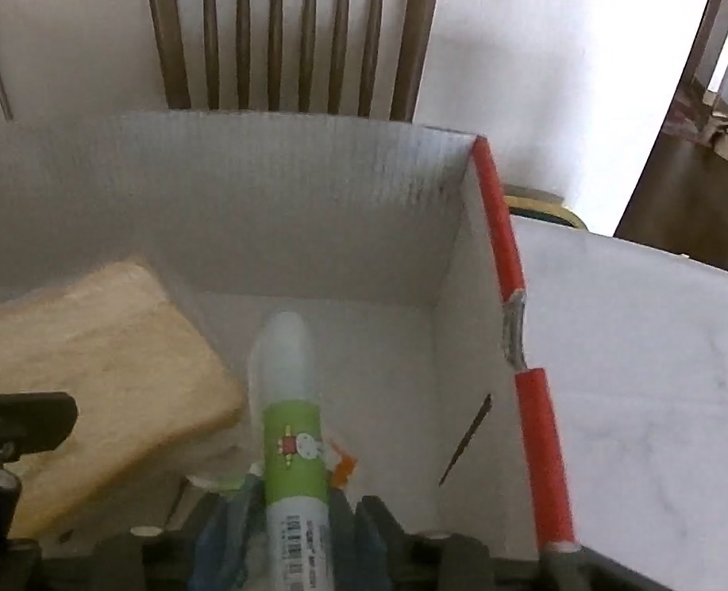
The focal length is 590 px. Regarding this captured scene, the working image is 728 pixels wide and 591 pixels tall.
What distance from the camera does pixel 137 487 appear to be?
0.603 ft

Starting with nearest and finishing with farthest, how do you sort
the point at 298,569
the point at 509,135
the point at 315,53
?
the point at 298,569 → the point at 315,53 → the point at 509,135

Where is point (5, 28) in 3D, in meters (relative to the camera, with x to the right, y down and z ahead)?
(-0.637, -0.523, 0.869)

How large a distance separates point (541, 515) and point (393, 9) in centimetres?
88.1

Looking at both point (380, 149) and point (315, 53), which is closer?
point (380, 149)

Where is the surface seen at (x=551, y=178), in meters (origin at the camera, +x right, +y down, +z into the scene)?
(0.392, -0.248, 1.176)

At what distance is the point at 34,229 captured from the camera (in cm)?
25.9

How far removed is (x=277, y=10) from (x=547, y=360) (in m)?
0.818

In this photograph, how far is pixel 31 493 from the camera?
0.152 meters

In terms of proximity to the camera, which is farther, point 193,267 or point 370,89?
point 370,89

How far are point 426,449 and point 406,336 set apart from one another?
0.061m

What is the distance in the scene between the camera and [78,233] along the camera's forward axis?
263 millimetres

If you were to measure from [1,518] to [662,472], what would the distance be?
0.919 feet

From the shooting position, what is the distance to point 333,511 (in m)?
0.163

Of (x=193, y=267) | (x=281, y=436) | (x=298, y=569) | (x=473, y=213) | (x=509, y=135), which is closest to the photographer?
(x=298, y=569)

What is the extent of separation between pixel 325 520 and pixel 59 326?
11.5cm

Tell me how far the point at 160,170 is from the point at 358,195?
0.086 metres

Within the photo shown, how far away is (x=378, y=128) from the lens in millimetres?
231

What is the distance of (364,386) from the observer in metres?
0.273

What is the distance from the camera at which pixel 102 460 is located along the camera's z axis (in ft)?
0.543

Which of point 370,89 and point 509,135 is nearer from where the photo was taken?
point 370,89

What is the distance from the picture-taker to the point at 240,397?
8.23 inches

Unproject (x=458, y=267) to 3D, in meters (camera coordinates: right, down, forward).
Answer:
(0.041, -0.012, 0.254)
